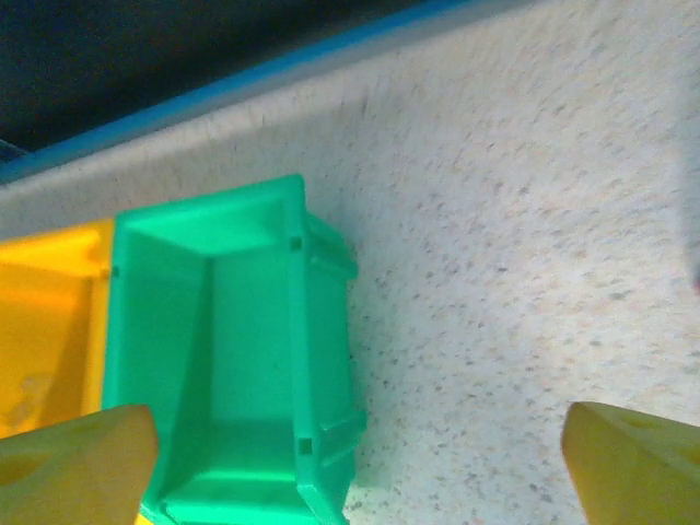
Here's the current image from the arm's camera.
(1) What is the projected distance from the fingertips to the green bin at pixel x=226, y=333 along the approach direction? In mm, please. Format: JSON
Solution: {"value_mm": 172}
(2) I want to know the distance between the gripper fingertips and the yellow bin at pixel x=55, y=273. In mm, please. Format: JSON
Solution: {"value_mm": 311}
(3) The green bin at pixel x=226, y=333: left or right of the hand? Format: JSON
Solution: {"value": "left"}
